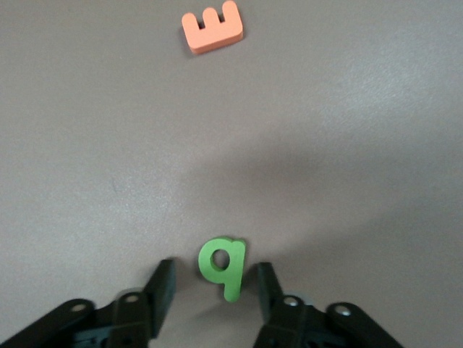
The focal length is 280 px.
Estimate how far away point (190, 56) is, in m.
0.161
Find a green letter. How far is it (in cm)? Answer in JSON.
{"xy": [230, 275], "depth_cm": 14.9}
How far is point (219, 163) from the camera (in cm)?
15.9
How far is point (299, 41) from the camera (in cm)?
16.0
